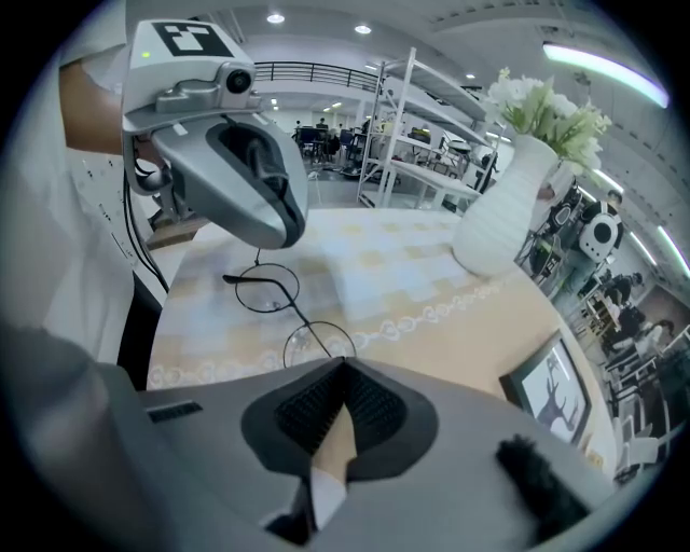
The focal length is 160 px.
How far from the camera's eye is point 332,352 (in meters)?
0.119

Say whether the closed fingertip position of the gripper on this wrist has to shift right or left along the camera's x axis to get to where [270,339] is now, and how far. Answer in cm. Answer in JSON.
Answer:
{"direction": "left", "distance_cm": 5.6}

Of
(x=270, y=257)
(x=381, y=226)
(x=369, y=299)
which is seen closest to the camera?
(x=369, y=299)

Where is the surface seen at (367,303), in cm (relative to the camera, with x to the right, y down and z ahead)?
(1.8, 2.6, 15.5)

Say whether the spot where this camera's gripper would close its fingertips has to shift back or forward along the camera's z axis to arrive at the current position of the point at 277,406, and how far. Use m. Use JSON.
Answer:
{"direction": "back", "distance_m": 0.061}

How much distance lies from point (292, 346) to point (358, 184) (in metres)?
2.547

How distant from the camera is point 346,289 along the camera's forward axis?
0.537 feet

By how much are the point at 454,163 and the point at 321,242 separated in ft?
8.922

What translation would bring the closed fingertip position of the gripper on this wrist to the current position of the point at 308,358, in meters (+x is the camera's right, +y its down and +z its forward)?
(-0.023, 0.008, 0.006)

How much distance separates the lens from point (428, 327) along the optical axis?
144mm

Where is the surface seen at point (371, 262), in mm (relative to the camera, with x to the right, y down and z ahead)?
(28, -18, 198)

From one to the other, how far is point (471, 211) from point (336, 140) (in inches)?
159.47

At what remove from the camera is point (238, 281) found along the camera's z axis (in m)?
0.151

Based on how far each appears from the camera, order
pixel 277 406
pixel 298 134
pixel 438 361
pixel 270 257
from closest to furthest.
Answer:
1. pixel 277 406
2. pixel 438 361
3. pixel 270 257
4. pixel 298 134

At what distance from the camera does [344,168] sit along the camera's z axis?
7.757 ft

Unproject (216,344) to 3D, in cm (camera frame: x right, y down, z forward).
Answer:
(-10.8, 5.5, 10.5)

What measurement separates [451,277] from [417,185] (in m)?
3.087

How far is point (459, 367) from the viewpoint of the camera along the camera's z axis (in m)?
0.118

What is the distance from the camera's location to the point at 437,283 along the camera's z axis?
18.9 cm

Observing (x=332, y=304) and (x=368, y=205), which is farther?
(x=368, y=205)

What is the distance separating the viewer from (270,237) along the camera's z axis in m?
0.077

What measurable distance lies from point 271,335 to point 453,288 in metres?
0.211

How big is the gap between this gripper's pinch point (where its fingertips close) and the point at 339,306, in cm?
4.9

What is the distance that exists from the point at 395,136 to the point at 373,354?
1.996 metres

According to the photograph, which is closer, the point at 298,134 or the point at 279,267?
the point at 279,267

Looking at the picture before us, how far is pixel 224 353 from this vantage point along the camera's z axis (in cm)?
10.2

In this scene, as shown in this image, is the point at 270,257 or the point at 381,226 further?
the point at 381,226
